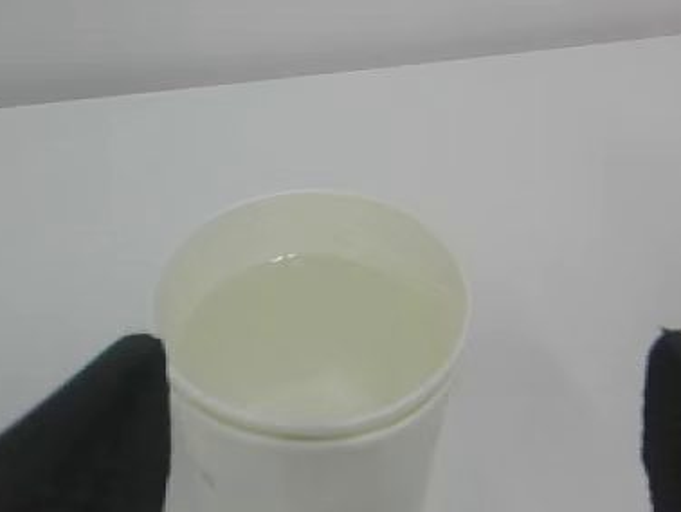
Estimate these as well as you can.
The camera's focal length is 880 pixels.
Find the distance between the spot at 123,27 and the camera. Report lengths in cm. 43.4
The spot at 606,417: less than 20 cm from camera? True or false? False
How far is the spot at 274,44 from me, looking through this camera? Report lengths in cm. 45.8
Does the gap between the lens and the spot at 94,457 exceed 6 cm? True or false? True
